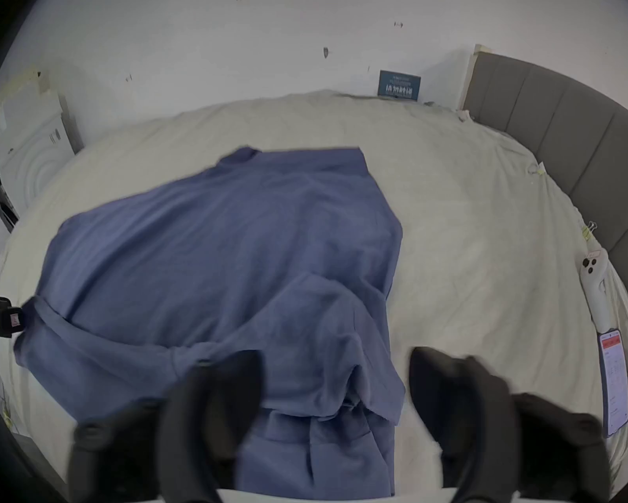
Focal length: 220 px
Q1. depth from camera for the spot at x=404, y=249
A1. 226 mm.

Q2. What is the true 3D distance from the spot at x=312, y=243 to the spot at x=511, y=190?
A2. 364 mm.

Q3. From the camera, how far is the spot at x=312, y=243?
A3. 224 mm.

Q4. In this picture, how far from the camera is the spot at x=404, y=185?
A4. 292 mm.

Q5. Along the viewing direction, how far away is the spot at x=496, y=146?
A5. 377 mm.

